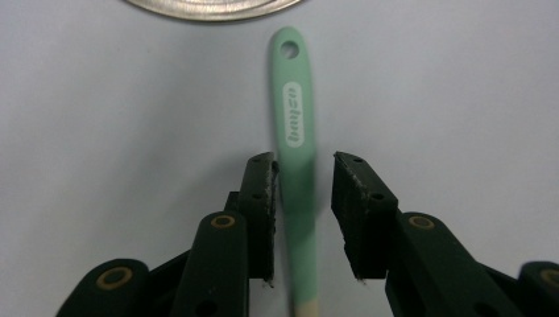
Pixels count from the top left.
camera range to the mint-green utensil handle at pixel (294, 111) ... 0.120 metres
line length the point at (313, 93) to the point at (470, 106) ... 0.071 metres
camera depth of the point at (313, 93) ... 0.122 metres
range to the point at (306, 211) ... 0.123 metres
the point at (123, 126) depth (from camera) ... 0.121 metres
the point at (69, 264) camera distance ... 0.125 metres
